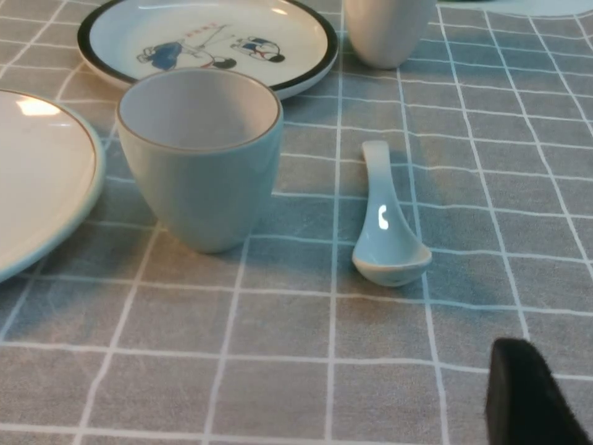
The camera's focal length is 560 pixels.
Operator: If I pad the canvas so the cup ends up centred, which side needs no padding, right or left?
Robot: right
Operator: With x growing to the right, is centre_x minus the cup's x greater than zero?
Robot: yes
